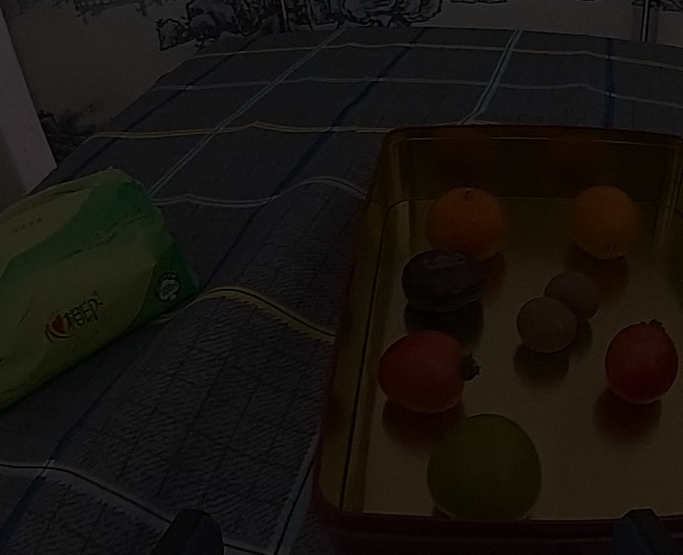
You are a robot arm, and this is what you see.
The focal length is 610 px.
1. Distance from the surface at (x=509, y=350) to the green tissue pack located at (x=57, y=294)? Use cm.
about 20.9cm
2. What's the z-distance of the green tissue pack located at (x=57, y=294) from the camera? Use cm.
about 26.5cm
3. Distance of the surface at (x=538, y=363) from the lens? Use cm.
about 24.9cm
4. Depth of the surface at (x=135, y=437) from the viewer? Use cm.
about 21.9cm
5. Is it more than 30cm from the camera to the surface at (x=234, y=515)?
nope
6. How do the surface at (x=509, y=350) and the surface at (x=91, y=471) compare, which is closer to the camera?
the surface at (x=91, y=471)
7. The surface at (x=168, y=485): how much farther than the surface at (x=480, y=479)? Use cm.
about 3.7cm
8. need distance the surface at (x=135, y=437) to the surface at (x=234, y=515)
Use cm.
about 4.8cm
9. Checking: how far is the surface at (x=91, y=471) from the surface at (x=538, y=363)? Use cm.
about 18.8cm
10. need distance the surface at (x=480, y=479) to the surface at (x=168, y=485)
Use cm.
about 11.6cm
